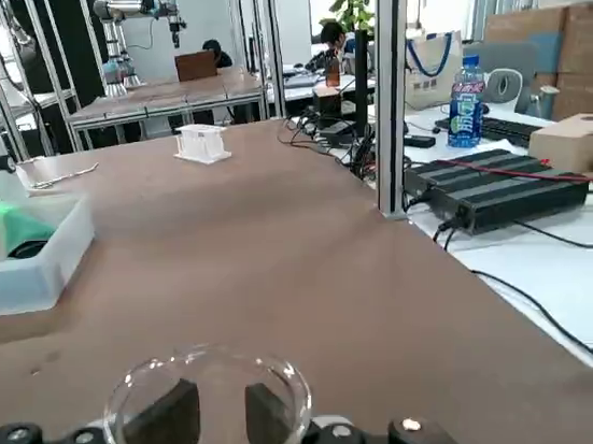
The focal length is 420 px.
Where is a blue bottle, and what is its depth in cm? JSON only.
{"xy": [469, 80], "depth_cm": 109.1}
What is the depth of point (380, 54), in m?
0.713
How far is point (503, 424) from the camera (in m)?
0.389
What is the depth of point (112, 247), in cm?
87.5
